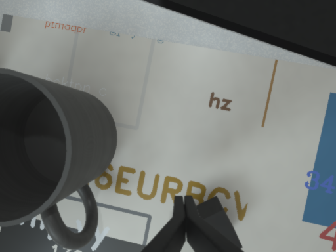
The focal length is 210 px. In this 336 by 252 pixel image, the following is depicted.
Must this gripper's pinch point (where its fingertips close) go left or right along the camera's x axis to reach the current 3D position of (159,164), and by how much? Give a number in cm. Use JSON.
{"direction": "left", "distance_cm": 1.9}

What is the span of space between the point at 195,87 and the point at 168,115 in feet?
0.113

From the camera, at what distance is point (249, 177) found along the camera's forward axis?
7.47 inches

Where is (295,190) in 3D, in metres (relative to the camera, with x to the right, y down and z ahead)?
(0.111, 0.056, 0.187)

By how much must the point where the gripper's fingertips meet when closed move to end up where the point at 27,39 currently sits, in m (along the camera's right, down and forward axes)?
(-0.145, -0.140, 0.052)

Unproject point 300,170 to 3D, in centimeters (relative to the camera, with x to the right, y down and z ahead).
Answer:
(11.6, 3.8, 18.6)

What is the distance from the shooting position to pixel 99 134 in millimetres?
160

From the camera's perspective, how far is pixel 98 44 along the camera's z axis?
19.9cm

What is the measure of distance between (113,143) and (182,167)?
6.5 cm

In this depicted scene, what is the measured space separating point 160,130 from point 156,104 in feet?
0.079

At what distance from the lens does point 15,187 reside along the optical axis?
0.167m

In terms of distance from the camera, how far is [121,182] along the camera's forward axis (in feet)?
0.654

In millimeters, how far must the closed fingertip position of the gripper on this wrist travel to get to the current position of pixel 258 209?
80

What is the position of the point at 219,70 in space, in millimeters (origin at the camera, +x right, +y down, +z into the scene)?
(46, -49, 190)

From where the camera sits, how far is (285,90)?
186mm

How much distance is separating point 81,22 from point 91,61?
38 mm

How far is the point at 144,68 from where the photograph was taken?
0.196 m

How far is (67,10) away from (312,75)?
229mm

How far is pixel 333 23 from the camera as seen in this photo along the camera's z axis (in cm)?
64.5

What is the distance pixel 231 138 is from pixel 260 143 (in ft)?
0.081

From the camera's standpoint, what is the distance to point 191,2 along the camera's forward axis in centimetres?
81.8
